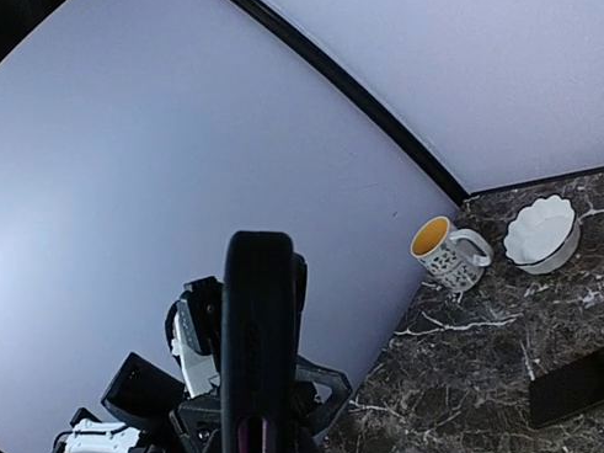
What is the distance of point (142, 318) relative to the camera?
2.248ft

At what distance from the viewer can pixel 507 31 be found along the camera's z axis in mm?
555

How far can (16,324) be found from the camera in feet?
1.95

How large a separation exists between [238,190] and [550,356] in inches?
23.28

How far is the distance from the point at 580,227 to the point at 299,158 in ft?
1.75

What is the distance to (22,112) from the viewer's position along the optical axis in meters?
0.62

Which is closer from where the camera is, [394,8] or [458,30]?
[458,30]

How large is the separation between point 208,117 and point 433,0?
456mm

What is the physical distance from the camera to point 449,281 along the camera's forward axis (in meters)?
0.71

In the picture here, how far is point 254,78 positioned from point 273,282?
2.638 ft

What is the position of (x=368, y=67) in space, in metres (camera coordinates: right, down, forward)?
(0.141, -0.325, 0.820)

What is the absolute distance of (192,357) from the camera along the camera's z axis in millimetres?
297

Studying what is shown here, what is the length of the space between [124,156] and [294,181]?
1.072 feet

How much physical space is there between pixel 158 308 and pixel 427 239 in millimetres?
494

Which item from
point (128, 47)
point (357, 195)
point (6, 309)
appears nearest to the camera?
point (6, 309)

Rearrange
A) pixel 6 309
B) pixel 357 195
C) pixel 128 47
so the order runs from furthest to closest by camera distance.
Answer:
pixel 357 195, pixel 128 47, pixel 6 309

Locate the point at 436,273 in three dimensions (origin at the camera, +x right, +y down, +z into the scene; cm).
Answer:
(23.5, 8.2, 71.2)

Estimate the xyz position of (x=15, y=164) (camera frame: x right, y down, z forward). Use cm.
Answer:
(-50.0, -11.2, 61.5)

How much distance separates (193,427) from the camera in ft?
0.83

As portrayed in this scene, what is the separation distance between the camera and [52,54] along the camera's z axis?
651 millimetres

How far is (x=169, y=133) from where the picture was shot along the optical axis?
73.3cm

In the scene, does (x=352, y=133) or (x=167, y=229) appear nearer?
(x=167, y=229)

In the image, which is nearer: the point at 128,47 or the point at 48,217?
the point at 48,217
